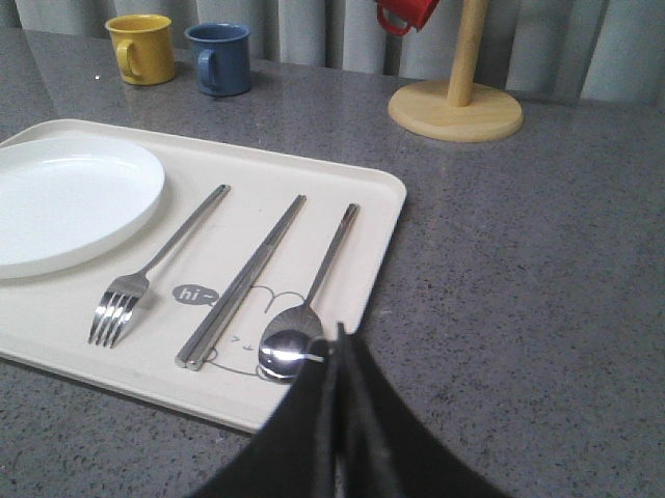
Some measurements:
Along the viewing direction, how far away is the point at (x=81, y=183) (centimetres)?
It's 44.2 centimetres away.
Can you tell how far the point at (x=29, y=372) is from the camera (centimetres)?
Roughly 29.0 centimetres from the viewpoint.
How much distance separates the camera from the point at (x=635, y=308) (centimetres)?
Looks like 33.7 centimetres.
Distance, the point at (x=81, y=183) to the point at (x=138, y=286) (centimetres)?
About 16.6 centimetres.
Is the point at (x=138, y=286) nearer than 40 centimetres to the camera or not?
Yes
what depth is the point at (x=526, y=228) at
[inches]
16.0 inches, roughly.
